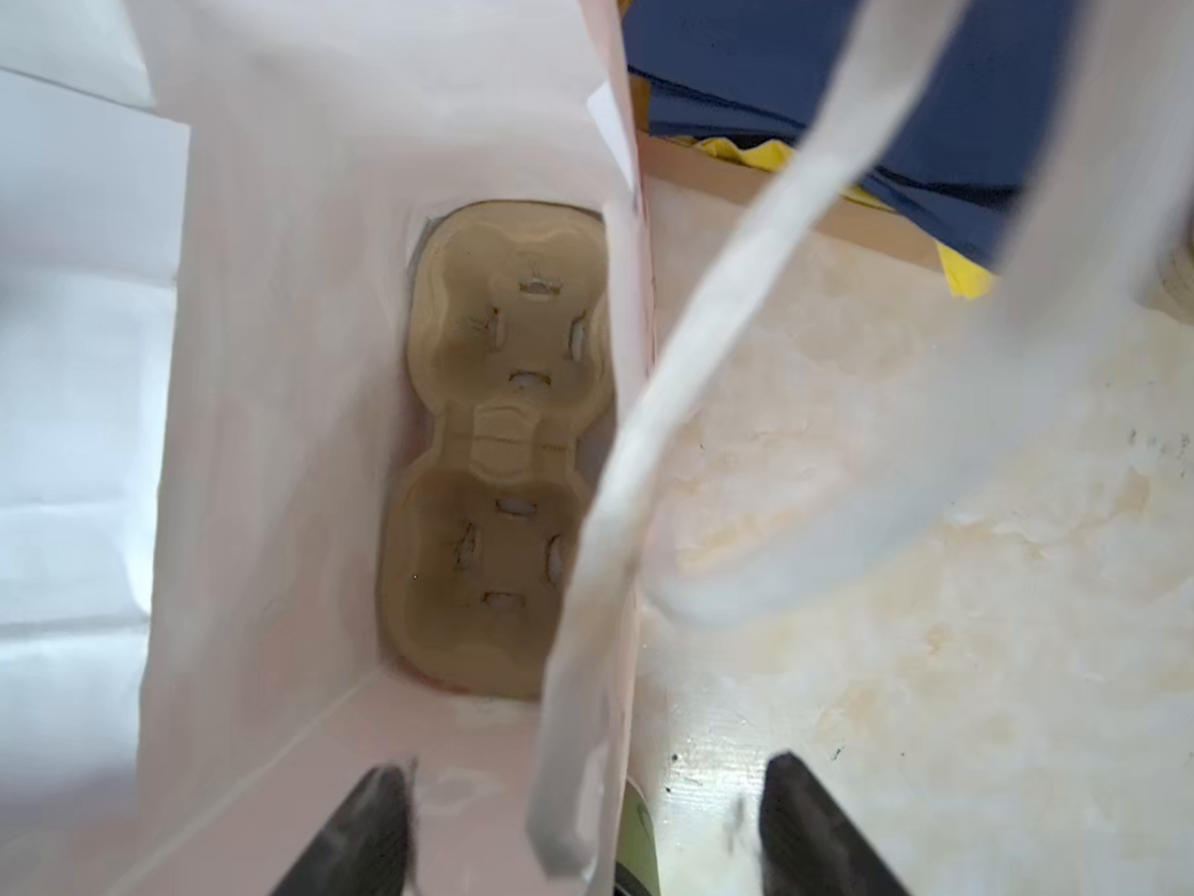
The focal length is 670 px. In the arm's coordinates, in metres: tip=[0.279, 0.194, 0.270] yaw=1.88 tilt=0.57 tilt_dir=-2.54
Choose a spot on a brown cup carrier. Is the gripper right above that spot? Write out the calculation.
Brown cup carrier: at (499, 446)
Where the gripper would land: (577, 792)
Offset right in the image ≈ -0.077 m
Offset up in the image ≈ 0.052 m
Image right, in the arm's axes = (cos(yaw), sin(yaw)) = (cos(1.88), sin(1.88)) = (-0.304, 0.953)
Image up, in the arm's axes = (-sin(yaw), cos(yaw)) = (-0.953, -0.304)
Move = offset right × image right + offset up × image up = -0.077 × (-0.304, 0.953) + 0.052 × (-0.953, -0.304) = (-0.026, -0.089) m
New position = tip + move = (0.279, 0.194) + (-0.026, -0.089) = (0.253, 0.105) m
Distance to move = √((-0.026)² + (-0.089)²) = 0.093 m
Lined up (within 0.02 m)? 0.093 ≥ 0.02, so no
